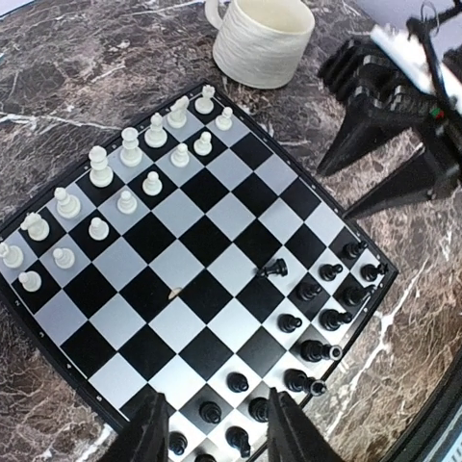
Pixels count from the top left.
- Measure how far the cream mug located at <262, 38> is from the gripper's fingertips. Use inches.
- 12.2 in
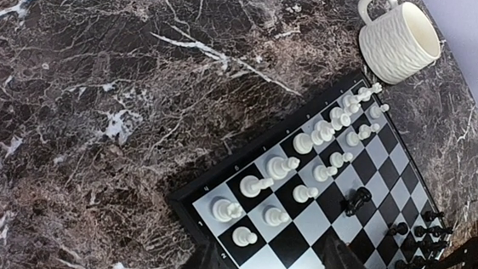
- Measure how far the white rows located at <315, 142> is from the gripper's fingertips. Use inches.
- 7.7 in
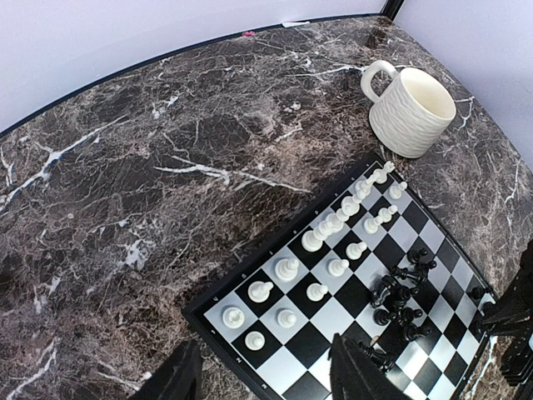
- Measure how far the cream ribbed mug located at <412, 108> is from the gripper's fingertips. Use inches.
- 12.3 in
